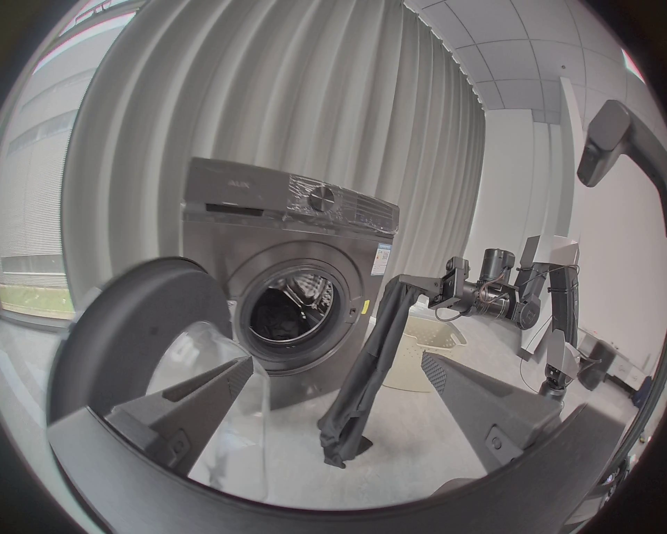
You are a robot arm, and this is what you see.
Query: nearer the camera? the laundry basket seen at (423, 333) or the spot at (479, 323)
Result: the laundry basket seen at (423, 333)
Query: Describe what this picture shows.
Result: A robot arm holds up a dark garment beside a grey front-loading appliance with its door open, with a pale basket behind and a long curtain along the wall.
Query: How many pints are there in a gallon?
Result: Eight pints
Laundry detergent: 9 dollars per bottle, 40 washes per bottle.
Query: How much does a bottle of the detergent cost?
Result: A bottle of the detergent costs 9 dollars.
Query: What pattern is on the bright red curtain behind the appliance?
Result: The curtain is plain pale grey, not red.
Query: distance from camera to the hanging garment seen at (368, 368)?
Result: 33.0 centimetres
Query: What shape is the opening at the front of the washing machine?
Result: The opening is round.
